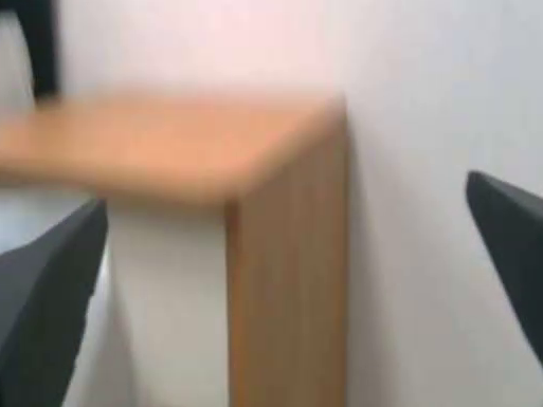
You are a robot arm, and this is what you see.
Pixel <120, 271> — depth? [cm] 42.9 cm
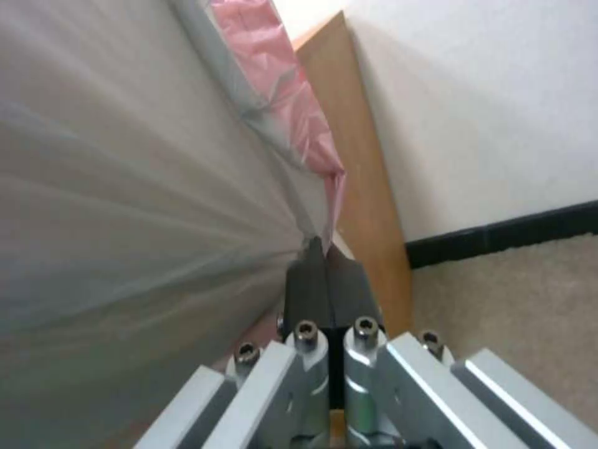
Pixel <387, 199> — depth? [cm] 61.4 cm
